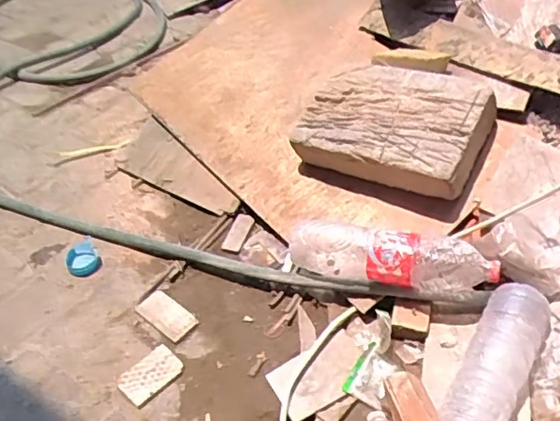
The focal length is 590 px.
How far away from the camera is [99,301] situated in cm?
104.7

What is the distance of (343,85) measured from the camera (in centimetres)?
110.8

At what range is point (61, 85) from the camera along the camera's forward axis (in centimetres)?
160.8

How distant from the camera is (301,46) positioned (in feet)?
4.333

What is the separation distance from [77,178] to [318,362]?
0.712 meters

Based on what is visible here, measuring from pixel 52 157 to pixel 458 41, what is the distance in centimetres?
91.7

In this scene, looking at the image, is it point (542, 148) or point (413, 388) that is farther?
point (542, 148)

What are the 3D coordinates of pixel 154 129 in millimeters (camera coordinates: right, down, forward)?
(-284, -182, 1344)

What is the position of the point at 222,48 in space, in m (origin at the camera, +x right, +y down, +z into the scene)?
(-0.139, -0.388, 1.425)

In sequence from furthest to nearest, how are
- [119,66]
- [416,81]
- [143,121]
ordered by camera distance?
[119,66], [143,121], [416,81]

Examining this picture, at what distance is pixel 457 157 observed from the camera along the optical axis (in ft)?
3.111

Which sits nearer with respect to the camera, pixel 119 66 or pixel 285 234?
pixel 285 234

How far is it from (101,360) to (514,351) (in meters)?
0.619

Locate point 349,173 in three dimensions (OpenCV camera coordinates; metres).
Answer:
(0.128, -0.068, 1.090)

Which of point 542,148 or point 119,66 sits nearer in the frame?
point 542,148

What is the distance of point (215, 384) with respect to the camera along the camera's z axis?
0.903m

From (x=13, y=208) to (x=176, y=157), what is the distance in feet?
1.164

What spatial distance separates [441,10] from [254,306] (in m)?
0.715

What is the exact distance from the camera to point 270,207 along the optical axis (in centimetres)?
111.4

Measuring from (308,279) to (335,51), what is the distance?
1.751ft

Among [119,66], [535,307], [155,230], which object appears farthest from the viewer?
[119,66]

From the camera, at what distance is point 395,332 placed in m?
0.933

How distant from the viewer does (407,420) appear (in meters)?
0.628
